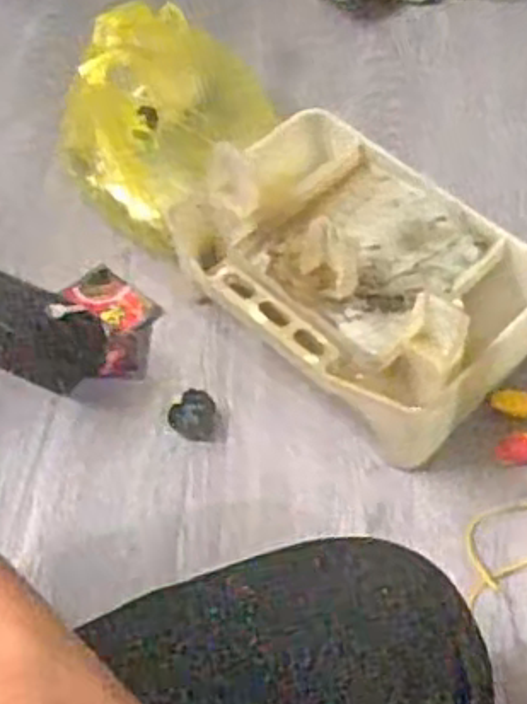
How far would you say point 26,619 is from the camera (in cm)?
33.6

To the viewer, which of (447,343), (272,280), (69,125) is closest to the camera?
(447,343)

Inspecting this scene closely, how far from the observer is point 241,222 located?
27.25 inches

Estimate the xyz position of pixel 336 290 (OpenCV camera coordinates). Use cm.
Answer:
(5.1, -4.2, 67.8)

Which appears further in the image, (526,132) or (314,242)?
(526,132)

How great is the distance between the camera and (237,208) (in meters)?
0.704

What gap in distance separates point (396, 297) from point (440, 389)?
0.081 metres

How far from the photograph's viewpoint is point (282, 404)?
70.9 centimetres

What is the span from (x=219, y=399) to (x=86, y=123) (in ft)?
0.918

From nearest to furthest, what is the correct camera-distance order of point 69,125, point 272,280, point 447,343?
1. point 447,343
2. point 272,280
3. point 69,125

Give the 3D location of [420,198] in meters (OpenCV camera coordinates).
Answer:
(0.118, -0.115, 0.735)

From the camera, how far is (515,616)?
24.29 inches

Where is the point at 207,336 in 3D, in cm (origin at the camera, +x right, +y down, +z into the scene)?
(-4.0, -1.2, 74.0)

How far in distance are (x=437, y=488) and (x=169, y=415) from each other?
0.622ft

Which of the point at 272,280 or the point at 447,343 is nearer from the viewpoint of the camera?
the point at 447,343

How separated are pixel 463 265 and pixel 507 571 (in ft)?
0.678

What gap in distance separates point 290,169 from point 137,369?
0.620 feet

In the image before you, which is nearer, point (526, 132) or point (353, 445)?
point (353, 445)

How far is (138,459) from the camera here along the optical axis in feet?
2.286

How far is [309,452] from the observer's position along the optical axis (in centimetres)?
69.1

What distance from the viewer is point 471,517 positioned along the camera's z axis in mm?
657

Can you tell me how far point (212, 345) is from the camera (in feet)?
2.421
